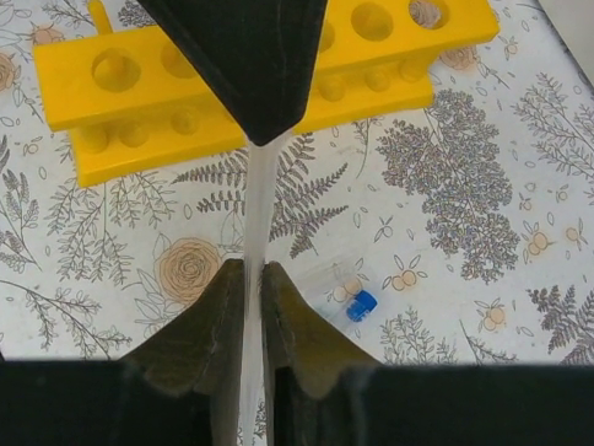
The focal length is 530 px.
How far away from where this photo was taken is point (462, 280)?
34.5cm

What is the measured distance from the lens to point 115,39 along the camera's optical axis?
235 millimetres

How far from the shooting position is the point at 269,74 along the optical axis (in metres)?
0.104

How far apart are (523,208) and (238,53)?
0.309 meters

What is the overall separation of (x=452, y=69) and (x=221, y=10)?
1.022 feet

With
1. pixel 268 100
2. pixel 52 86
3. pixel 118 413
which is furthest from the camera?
pixel 52 86

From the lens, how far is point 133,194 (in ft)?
1.029

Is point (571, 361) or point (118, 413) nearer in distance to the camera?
point (118, 413)

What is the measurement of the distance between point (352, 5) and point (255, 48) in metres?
0.182

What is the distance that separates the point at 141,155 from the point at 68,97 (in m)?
0.081

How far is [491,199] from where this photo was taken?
0.360 m

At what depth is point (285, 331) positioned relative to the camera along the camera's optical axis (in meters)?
0.093

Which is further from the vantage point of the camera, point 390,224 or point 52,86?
point 390,224

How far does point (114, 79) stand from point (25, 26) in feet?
0.451

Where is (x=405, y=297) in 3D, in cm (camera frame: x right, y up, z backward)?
(6.6, -4.6, -33.5)

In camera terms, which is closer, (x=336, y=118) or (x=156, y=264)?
(x=156, y=264)

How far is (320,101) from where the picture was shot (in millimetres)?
334

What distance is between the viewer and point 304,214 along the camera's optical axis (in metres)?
0.333

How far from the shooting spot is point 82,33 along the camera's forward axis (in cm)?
32.7

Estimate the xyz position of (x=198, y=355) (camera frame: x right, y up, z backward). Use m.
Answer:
(-0.015, -0.020, -0.081)

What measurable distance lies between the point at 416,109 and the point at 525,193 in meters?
0.092

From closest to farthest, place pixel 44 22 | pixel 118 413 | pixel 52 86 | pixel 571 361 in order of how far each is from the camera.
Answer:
pixel 118 413 → pixel 52 86 → pixel 44 22 → pixel 571 361

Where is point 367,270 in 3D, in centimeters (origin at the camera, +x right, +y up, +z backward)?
(4.3, -2.9, -33.4)
